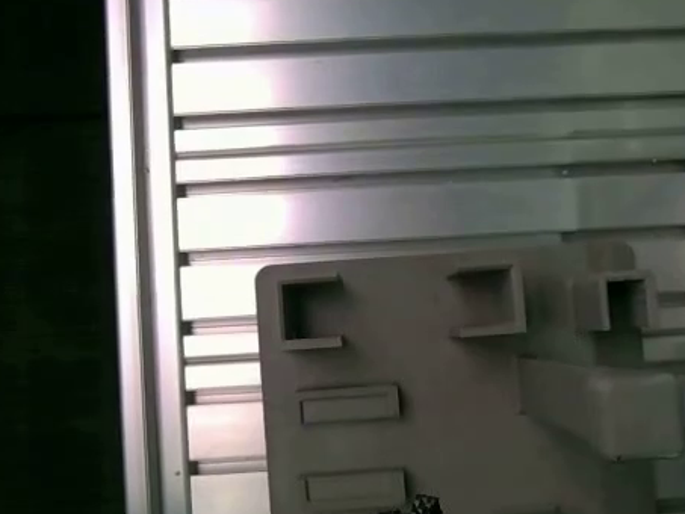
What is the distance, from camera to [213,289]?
0.347 meters

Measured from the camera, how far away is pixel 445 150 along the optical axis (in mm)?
353

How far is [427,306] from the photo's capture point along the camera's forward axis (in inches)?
13.22

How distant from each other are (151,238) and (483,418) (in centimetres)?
21.5

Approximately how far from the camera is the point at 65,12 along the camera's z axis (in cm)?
124.4

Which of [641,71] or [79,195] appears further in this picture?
[79,195]

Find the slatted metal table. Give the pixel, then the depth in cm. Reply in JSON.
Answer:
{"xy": [458, 100], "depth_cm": 35.6}

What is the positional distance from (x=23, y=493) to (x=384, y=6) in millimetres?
1177

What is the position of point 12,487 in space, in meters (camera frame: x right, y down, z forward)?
(-0.637, 0.446, 1.142)

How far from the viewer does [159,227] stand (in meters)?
0.351

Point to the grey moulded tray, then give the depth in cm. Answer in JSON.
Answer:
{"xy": [398, 342], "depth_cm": 33.4}

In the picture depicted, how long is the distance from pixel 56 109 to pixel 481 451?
1.170 meters

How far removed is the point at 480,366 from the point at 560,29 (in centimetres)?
20.6

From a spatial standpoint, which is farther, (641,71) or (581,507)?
(641,71)

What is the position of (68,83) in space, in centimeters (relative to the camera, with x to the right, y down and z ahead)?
(-54.0, -34.0, 122.5)

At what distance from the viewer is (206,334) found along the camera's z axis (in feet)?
1.128

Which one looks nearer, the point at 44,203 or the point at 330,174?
the point at 330,174

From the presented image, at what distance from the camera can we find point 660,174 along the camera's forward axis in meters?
0.349

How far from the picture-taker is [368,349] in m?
0.334
